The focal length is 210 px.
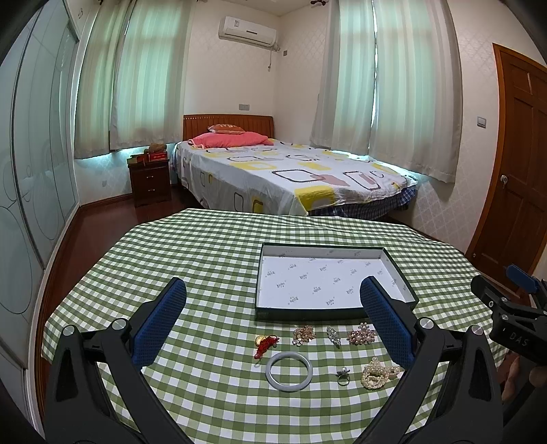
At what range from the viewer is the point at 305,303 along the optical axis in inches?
15.16

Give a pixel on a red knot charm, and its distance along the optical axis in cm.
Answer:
(266, 344), 29.0 cm

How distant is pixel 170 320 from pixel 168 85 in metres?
2.655

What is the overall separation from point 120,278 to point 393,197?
5.193ft

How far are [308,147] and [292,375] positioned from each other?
251.5 centimetres

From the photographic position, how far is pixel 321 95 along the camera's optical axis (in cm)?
205.5

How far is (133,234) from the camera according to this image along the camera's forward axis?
0.558 metres

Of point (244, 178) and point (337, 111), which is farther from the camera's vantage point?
point (337, 111)

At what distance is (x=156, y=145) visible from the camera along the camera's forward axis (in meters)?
1.943

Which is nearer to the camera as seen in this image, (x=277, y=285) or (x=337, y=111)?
(x=277, y=285)

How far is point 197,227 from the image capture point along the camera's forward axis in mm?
631

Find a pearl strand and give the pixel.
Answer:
(377, 372)

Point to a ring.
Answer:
(341,371)

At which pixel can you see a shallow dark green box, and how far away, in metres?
(336, 313), 0.333 metres

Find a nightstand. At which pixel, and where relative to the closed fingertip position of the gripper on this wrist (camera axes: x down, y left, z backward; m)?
[150,181], offset (-0.445, 1.312, -1.810)

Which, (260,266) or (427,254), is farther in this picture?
(427,254)

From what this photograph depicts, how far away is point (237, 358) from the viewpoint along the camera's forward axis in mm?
269

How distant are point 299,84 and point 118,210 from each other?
271.9cm

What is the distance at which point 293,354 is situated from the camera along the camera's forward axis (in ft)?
0.921

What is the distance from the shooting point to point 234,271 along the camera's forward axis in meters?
0.465

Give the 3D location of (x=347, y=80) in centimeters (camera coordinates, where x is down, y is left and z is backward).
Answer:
(-146.1, -77.1, -175.0)

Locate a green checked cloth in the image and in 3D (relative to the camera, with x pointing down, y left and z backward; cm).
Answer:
[191, 259], at (9.6, 20.3, -48.8)

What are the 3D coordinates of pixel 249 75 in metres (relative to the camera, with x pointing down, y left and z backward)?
(-2.060, 0.351, -2.478)
